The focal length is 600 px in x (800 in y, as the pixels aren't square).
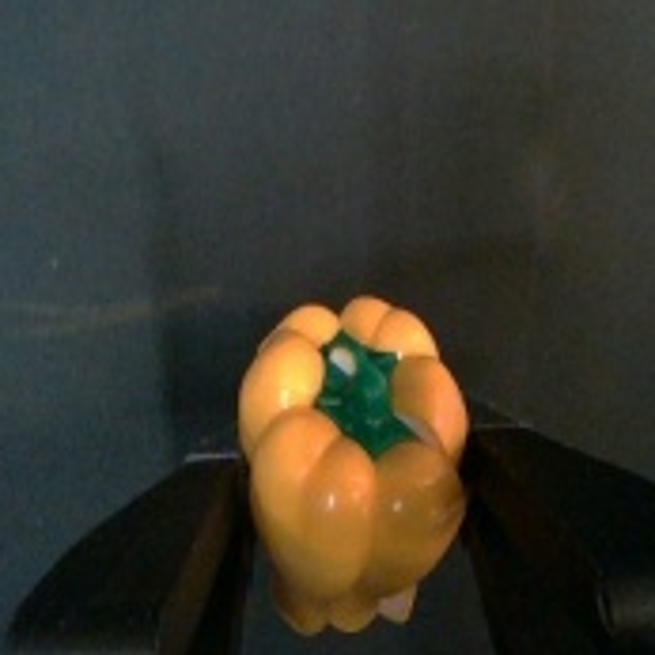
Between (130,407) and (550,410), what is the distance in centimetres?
11.7

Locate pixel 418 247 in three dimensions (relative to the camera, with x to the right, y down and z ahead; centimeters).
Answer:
(2.4, -1.5, 15.4)

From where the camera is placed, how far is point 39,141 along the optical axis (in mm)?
133

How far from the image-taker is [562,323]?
166 millimetres

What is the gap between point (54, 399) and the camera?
0.485 ft

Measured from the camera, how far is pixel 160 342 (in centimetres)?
14.9

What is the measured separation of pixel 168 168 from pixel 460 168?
7.2cm

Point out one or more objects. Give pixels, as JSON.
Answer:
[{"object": "squash", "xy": [357, 471]}]

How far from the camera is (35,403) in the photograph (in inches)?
5.79

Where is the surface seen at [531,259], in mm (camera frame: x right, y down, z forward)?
(55, -14, 160)

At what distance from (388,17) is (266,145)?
0.119 feet

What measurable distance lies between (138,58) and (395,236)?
6.8 cm

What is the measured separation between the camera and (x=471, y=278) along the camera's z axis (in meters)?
0.16

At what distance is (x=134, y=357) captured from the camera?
0.15m

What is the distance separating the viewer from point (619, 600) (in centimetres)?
7.1
